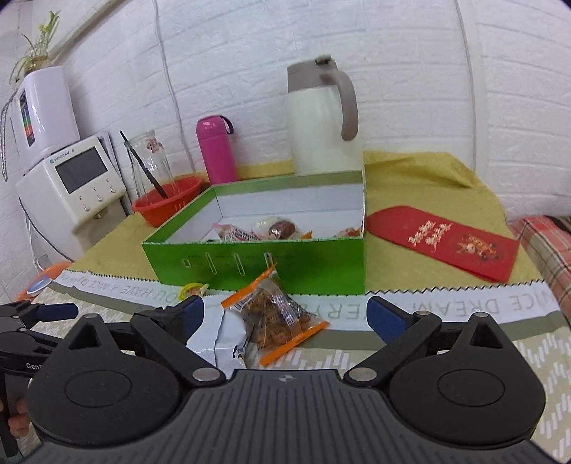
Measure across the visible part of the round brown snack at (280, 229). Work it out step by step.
Actual size ≈ 3.6 cm
Edges: (268, 229), (296, 229)
Size in the image = 296 − 268 = 28 px
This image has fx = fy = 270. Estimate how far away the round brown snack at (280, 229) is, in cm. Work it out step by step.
Depth = focal length × actual size / size in the image = 270 × 3.6 / 28 = 34.7 cm
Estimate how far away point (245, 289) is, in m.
0.24
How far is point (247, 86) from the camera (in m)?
0.50
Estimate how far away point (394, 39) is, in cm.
37.3
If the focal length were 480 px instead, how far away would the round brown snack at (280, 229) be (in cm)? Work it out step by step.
Depth = focal length × actual size / size in the image = 480 × 3.6 / 28 = 61.7 cm
